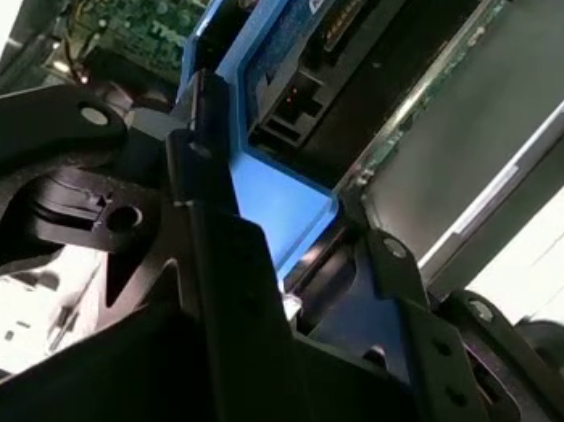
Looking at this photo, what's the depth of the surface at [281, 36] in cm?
approx. 14.7cm
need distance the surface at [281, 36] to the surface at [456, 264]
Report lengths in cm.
approx. 22.0cm
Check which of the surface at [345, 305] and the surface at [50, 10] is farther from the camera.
the surface at [50, 10]
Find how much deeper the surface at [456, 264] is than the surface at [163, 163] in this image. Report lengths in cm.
approx. 22.4cm
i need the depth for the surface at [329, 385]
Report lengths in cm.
approx. 8.7cm
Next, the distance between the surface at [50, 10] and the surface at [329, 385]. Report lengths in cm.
approx. 34.3cm
